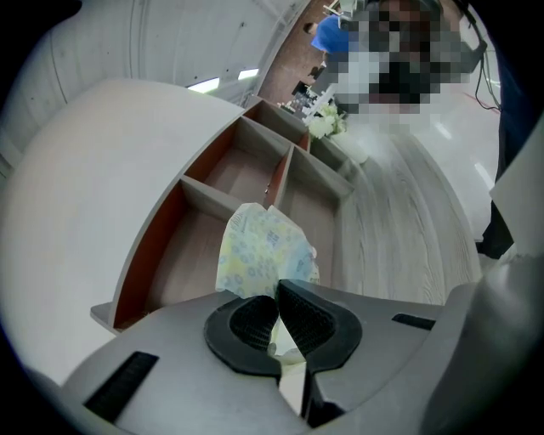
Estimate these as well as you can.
The pack at [263, 252] appears at a camera distance of 103 mm.
From the viewpoint of this photo, the surface at [186, 283] is 258 mm away.
The difference in camera distance, the surface at [330, 275] minus the surface at [263, 294], is 359 mm.
The distance between the lens and the surface at [323, 172] is 486 mm.
The distance from the camera to the surface at [201, 217] is 332 mm.
By my estimate, the surface at [393, 207] is 320 mm from the camera.
In the real scene, the surface at [263, 294] and the pack at [263, 252] are separated by 33 mm, point to point.
